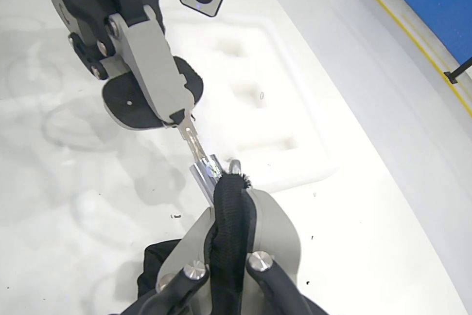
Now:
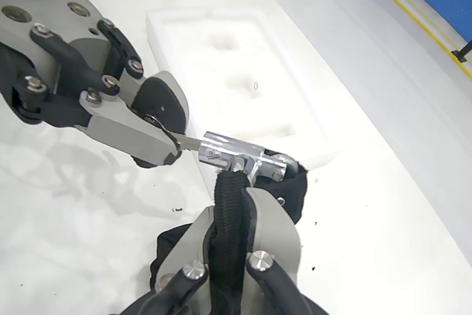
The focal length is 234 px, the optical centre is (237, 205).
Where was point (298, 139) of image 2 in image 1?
[300, 152]
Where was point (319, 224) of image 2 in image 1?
[315, 238]
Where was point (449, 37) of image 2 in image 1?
[443, 58]
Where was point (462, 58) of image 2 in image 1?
[453, 80]
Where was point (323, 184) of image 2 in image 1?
[320, 198]
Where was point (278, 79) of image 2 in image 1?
[284, 90]
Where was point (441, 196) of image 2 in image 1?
[425, 211]
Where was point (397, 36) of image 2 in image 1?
[393, 53]
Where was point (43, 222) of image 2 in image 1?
[33, 221]
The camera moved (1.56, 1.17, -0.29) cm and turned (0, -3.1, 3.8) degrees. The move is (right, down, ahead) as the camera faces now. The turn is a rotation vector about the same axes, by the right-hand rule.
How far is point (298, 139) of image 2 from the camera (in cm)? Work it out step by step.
Same point in image 1: (300, 152)
Lens distortion: small
Corrected for the turn = (300, 152) rotated by (0, 3.1, -3.8) degrees = (310, 147)
Shift in x = 310 - 298 = 12 px
Pixels from centre = 310 - 237 = 73 px
Depth = (focal length * move right - pixels from centre * move ahead) / shift = (234 * 1.56 - 73 * (-0.29)) / 12 = (365.04 - (-21.17)) / 12 = 386.21 / 12 = 32.2 cm
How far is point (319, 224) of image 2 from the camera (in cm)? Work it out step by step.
Same point in image 1: (315, 238)
Lens distortion: small
Corrected for the turn = (315, 238) rotated by (0, 3.1, -3.8) degrees = (331, 233)
Shift in x = 331 - 319 = 12 px
Pixels from centre = 331 - 237 = 94 px
Depth = (focal length * move right - pixels from centre * move ahead) / shift = (234 * 1.56 - 94 * (-0.29)) / 12 = (365.04 - (-27.26)) / 12 = 392.3 / 12 = 32.7 cm
